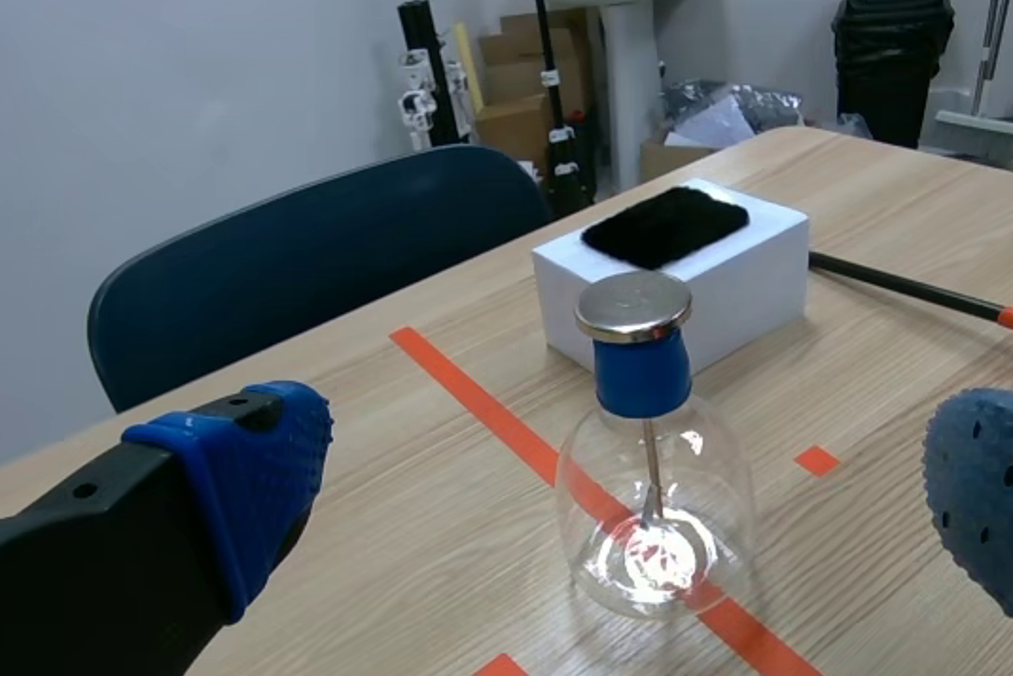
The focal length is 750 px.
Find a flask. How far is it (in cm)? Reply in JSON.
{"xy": [656, 504], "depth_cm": 31.4}
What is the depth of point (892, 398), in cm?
46.0
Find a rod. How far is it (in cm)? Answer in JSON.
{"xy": [1010, 317], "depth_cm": 46.5}
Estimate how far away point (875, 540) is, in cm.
37.8
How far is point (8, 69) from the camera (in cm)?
108.0
